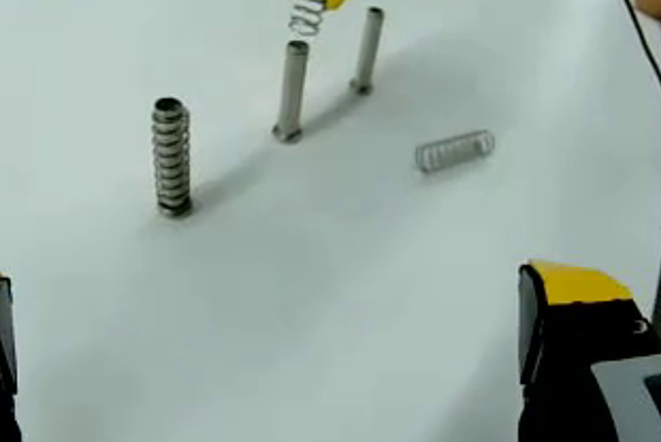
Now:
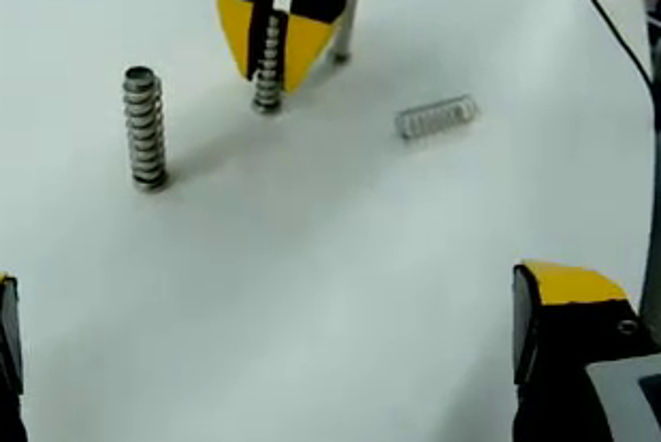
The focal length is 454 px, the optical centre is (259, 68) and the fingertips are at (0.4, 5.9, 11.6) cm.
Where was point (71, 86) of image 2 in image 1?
[96, 111]
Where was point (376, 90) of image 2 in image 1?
[396, 122]
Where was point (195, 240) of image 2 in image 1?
[211, 265]
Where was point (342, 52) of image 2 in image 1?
[364, 83]
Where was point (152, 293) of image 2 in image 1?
[168, 316]
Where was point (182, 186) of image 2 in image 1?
[204, 214]
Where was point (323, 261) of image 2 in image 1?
[338, 289]
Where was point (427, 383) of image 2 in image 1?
[433, 398]
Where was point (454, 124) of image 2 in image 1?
[473, 157]
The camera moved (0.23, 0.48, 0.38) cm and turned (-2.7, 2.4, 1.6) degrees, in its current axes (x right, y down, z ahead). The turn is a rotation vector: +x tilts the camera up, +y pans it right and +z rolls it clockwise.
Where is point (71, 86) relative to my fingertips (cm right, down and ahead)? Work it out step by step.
In image 1: (96, 111)
Lens distortion: small
Without the rotation = (96, 111) rotated by (2.7, -2.4, -1.6) degrees = (76, 95)
Parallax in y = 95 - 86 = 9 px, too small to triangulate
Depth ~ 26.1 cm
Right of the camera ~ -11.5 cm
Down from the camera ~ 1.1 cm
From the fingertips = (right, down, depth) - fingertips = (-11.5, 1.1, 26.1) - (0.4, 5.9, 11.6) = (-11.9, -4.8, 14.5) cm
If I closed now, would that point be between the fingertips? no
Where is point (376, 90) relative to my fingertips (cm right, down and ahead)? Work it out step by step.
In image 1: (396, 122)
Lens distortion: small
Without the rotation = (396, 122) rotated by (2.7, -2.4, -1.6) degrees = (376, 96)
Parallax in y = 96 - 90 = 6 px, too small to triangulate
Depth ~ 28.1 cm
Right of the camera ~ 7.4 cm
Down from the camera ~ 1.4 cm
From the fingertips = (right, down, depth) - fingertips = (7.4, 1.4, 28.1) - (0.4, 5.9, 11.6) = (7.0, -4.5, 16.5) cm
If I closed now, would that point be between the fingertips? no
